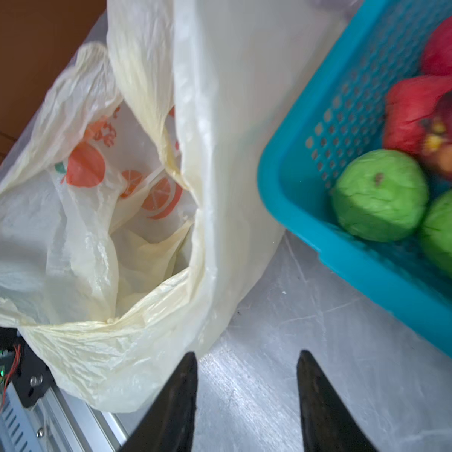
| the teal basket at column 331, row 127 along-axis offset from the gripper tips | 119 mm |
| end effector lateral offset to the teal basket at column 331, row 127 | 55 mm right |
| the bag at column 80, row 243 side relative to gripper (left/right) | left |
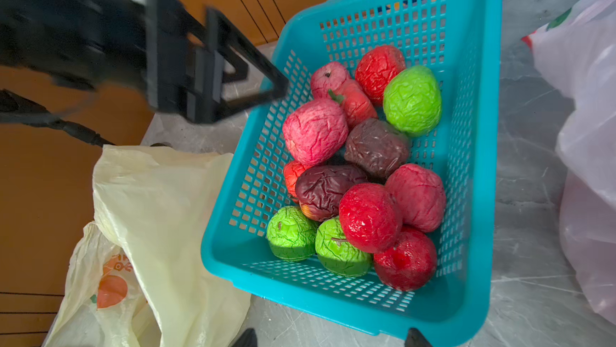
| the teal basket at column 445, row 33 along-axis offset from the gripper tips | 301 mm |
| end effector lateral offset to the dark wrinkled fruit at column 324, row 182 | 9 mm left |
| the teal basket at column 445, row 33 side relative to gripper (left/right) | right |
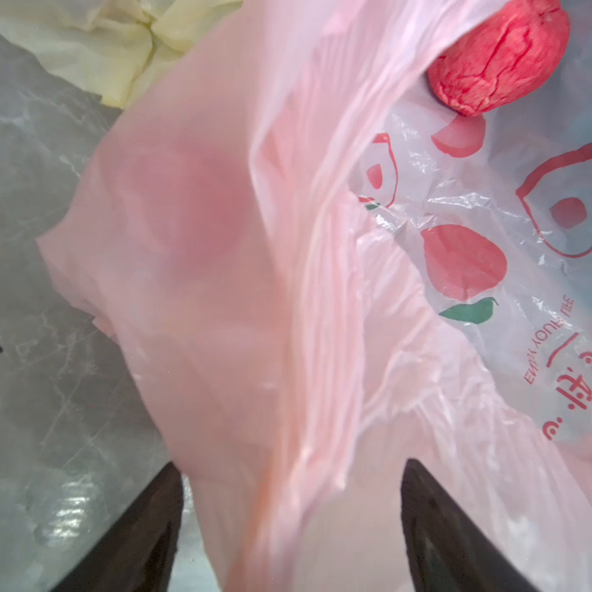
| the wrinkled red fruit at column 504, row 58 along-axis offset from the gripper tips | 160 mm |
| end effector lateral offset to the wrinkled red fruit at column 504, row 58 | 118 mm right |
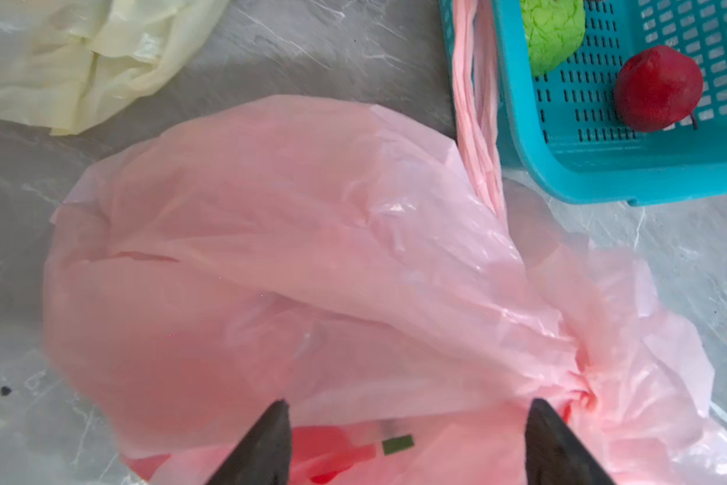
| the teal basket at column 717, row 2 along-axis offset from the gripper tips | 272 mm |
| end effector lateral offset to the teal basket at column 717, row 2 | 236 mm right |
